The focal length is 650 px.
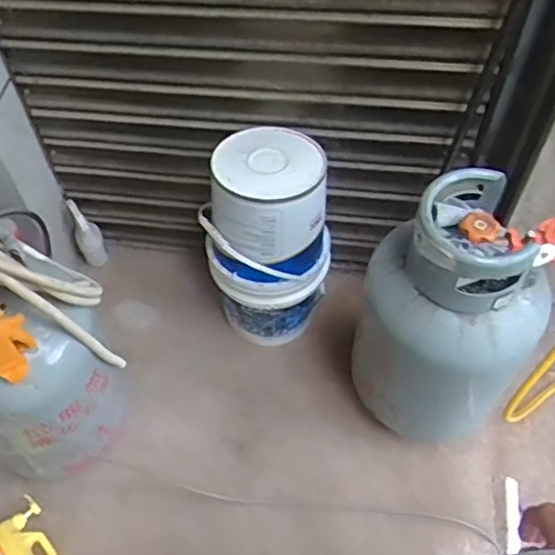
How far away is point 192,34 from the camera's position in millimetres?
1243

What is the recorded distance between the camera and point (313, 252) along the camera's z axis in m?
1.460

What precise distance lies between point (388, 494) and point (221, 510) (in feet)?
1.218

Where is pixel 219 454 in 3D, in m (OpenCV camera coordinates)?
(-0.142, 0.424, 1.570)

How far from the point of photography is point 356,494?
58.48 inches

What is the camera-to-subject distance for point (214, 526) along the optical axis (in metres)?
1.467

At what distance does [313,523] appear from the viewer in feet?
4.794

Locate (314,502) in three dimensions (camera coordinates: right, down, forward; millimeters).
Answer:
(79, 500, 1482)

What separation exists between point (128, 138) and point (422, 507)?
106.7cm

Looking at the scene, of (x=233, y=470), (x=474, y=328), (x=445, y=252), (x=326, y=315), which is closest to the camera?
(x=445, y=252)

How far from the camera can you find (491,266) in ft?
3.269

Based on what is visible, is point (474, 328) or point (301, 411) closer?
point (474, 328)

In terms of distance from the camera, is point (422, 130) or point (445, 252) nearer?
point (445, 252)

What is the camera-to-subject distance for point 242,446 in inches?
62.29

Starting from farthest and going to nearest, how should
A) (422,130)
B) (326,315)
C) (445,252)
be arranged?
(326,315)
(422,130)
(445,252)

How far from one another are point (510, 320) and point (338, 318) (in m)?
0.690

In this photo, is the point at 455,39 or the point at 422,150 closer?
the point at 455,39

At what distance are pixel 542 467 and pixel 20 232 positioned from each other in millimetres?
1355

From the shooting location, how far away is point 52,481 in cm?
146.6

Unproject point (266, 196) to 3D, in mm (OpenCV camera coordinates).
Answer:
(-23, -161, 1280)

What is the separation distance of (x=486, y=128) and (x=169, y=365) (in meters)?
0.950

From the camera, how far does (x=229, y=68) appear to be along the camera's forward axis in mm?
1303

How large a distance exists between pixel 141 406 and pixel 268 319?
0.383 meters
